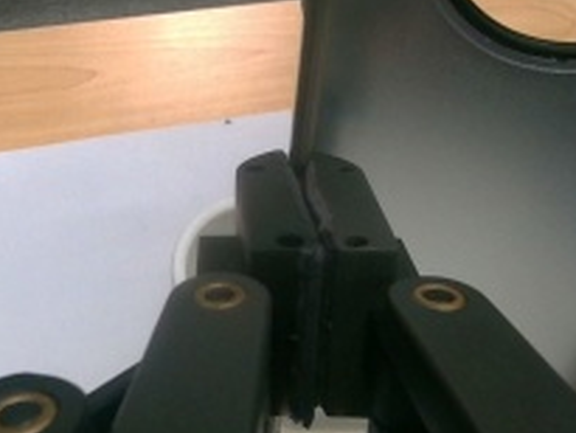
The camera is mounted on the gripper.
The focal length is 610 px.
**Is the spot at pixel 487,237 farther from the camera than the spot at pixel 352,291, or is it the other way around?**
the spot at pixel 487,237

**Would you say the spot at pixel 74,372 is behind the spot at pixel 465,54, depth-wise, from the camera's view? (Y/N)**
Y

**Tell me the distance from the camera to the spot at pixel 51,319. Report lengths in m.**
0.221 m

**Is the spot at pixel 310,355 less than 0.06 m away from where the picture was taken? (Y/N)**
N

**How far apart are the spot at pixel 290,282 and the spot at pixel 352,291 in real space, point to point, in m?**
0.009 m

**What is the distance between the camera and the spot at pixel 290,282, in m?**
0.088 m

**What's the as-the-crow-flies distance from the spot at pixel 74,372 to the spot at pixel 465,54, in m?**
0.169 m

